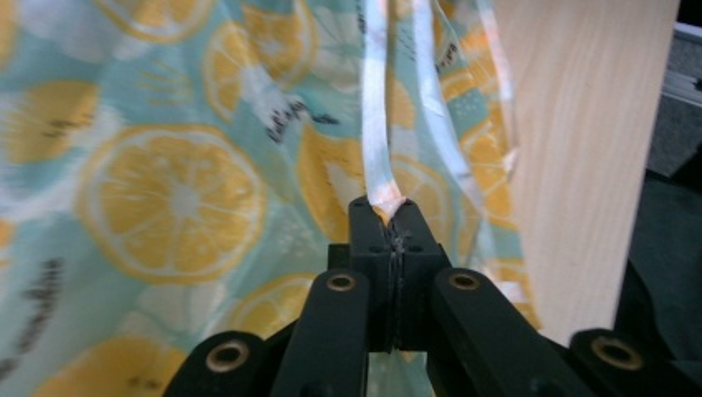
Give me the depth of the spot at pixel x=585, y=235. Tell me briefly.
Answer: The spot at pixel x=585, y=235 sits about 17.4 cm away.
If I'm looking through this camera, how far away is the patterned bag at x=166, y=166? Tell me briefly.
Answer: Its depth is about 16.6 cm.
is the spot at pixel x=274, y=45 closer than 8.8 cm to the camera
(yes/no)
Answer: No.
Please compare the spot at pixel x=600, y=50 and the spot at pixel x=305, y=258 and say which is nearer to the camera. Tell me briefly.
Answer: It's the spot at pixel x=305, y=258.
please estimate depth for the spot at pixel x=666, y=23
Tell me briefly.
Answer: Depth: 23.7 cm.
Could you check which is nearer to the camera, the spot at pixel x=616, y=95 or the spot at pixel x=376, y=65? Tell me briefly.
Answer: It looks like the spot at pixel x=376, y=65 is nearer.
